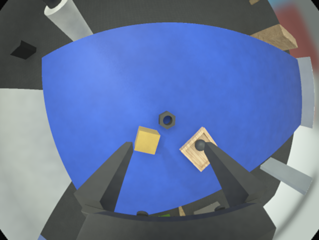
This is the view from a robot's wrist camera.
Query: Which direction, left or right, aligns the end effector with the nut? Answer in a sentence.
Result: That's right.
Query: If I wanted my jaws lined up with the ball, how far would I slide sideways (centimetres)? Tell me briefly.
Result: Around 7.9 cm to the right.
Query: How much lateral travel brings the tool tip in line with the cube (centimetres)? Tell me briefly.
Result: Roughly 3.5 cm to the left.
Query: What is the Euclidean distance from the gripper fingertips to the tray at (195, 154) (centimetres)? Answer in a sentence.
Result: It's 18.7 cm.
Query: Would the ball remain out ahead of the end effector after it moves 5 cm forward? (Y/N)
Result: Y.
